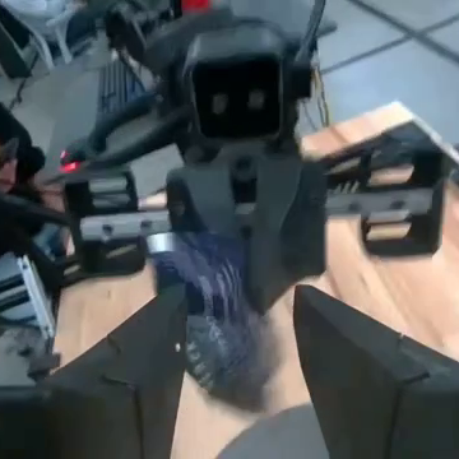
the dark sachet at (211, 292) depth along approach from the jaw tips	0.9 in
